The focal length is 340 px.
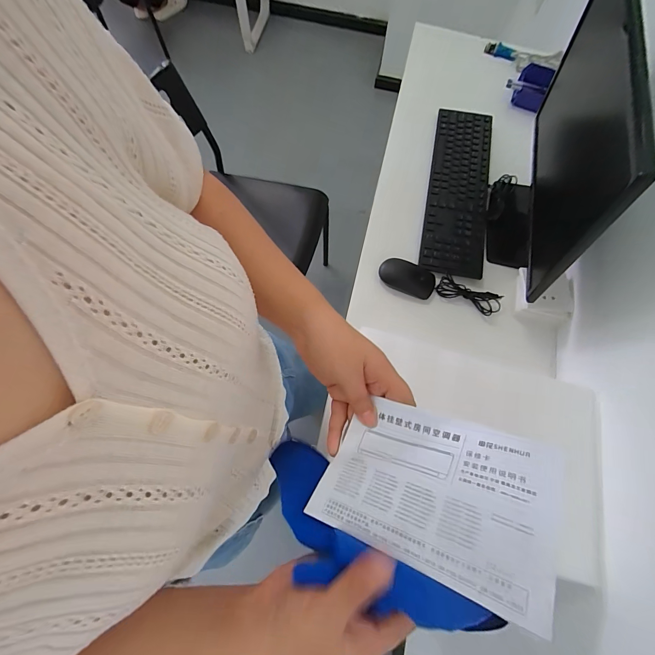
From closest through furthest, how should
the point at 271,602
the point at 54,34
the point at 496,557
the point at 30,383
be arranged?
the point at 30,383, the point at 54,34, the point at 496,557, the point at 271,602

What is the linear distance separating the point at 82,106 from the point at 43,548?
199 millimetres

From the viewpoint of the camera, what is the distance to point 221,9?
1.896 m

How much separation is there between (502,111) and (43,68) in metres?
0.959

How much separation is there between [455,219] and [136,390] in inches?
26.75

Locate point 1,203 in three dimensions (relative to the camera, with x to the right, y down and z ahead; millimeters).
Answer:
(-120, -46, 123)

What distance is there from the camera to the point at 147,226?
182 mm

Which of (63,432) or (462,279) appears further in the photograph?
(462,279)

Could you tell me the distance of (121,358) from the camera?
0.161 meters

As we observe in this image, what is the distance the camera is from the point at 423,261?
2.155ft

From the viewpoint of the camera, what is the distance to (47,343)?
0.441 feet

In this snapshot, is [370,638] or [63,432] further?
[370,638]

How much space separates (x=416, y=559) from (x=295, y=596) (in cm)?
8.3

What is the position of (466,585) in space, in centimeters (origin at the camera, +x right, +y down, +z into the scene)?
(8.3, 15.5, 20.1)

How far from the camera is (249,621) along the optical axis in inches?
9.08

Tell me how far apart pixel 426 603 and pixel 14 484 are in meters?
0.227

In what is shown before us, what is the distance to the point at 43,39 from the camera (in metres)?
0.146

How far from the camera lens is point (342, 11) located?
67.88 inches

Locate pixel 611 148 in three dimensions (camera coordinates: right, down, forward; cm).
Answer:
(63.3, -39.9, 74.8)

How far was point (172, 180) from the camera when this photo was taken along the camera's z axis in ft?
0.768

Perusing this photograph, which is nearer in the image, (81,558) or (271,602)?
(81,558)

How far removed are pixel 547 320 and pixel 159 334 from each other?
0.677 m

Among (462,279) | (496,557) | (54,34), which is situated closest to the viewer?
(54,34)
